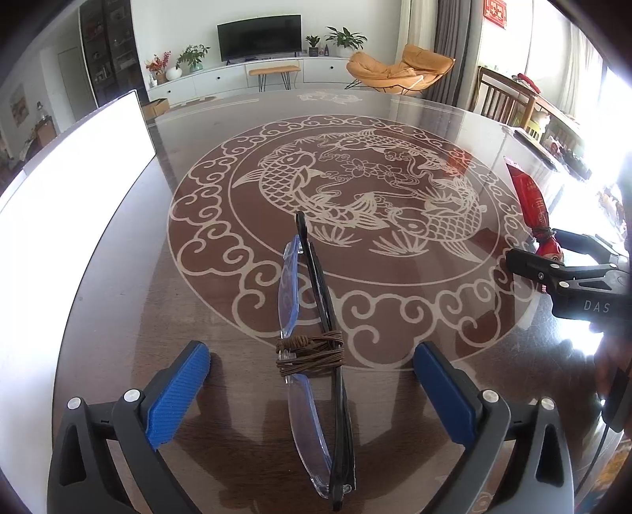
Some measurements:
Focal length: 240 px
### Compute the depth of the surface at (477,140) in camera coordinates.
Looks like 287 mm.

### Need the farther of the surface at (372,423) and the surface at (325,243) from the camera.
The surface at (325,243) is the more distant one.

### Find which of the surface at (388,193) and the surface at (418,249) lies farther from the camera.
The surface at (388,193) is more distant.

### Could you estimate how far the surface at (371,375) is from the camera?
The camera is 107 mm from the surface at (371,375).

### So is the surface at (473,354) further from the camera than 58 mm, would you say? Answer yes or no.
yes

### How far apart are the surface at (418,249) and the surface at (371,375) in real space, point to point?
They're about 89 mm apart.

